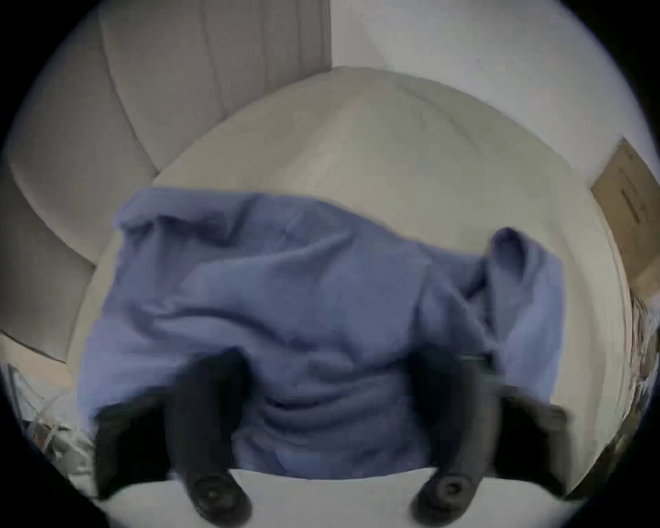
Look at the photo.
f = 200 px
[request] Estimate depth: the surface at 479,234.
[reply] 14.1 centimetres
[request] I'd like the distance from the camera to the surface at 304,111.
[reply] 24.5 centimetres
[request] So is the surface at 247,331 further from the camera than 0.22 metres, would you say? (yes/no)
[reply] no
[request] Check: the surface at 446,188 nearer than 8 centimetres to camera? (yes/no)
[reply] no
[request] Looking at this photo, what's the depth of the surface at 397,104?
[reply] 27.7 centimetres
